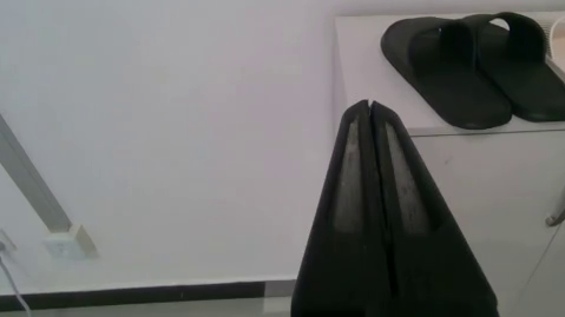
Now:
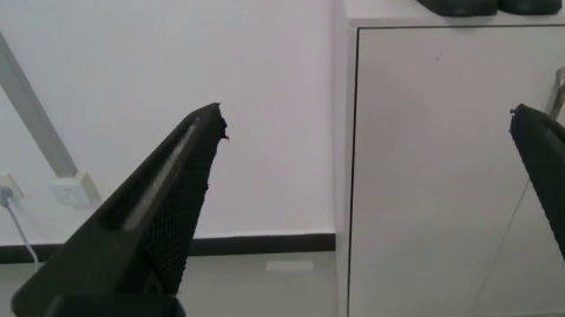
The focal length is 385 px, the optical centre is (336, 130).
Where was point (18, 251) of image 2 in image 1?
[8, 300]
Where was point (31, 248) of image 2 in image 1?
[21, 297]
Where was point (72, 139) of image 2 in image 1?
[65, 196]
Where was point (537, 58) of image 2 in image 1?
[551, 159]
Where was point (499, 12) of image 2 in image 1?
[512, 118]
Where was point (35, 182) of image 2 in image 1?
[28, 236]
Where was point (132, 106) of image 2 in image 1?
[127, 165]
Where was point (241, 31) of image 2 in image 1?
[238, 92]
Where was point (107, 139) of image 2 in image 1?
[102, 196]
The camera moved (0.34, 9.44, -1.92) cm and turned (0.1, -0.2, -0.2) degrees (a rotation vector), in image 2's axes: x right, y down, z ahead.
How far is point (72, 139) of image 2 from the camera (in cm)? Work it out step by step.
Same point in image 1: (65, 196)
Lens distortion: small
Without the rotation = (65, 196) rotated by (-0.1, 0.2, 0.2) degrees = (67, 196)
Disparity in y = 196 - 139 = 57 px
Pixels from centre = 196 - 130 = 66 px
Depth = (focal length · move down - pixels from centre · move ahead) / disparity = (385 · 9.44 - 66 · (-1.92)) / 57 = (3634.4 - (-126.72)) / 57 = 3761.12 / 57 = 66.0 cm
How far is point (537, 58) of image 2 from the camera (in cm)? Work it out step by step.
Same point in image 1: (551, 159)
Lens distortion: small
Without the rotation = (551, 159) rotated by (-0.1, 0.2, 0.2) degrees = (553, 160)
Disparity in y = 160 - 58 = 102 px
Pixels from centre = 160 - 130 = 30 px
Depth = (focal length · move down - pixels from centre · move ahead) / disparity = (385 · 9.44 - 30 · (-1.92)) / 102 = (3634.4 - (-57.6)) / 102 = 3692 / 102 = 36.2 cm
